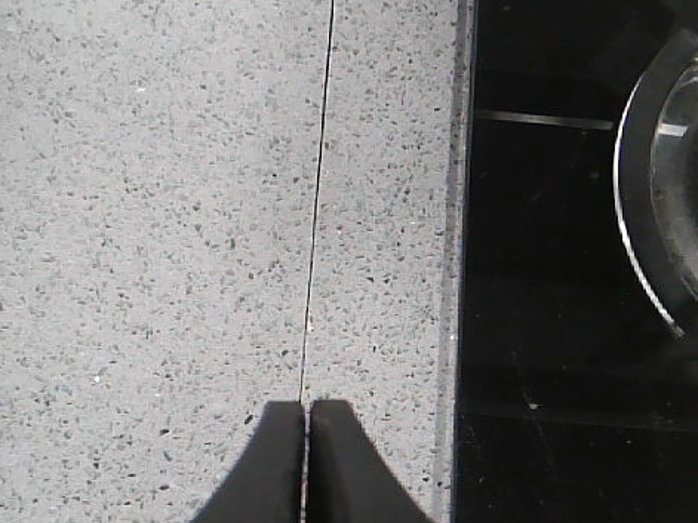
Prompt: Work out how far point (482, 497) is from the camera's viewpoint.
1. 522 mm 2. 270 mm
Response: 2

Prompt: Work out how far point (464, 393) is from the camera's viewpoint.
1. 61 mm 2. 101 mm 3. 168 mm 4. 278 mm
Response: 4

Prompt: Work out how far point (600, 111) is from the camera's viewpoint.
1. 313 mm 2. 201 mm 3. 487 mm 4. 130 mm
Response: 1

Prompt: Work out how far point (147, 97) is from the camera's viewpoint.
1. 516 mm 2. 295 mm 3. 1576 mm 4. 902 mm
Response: 2

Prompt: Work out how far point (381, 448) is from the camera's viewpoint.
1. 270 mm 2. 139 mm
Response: 1

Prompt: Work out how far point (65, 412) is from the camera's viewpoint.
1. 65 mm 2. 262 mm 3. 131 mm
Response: 2

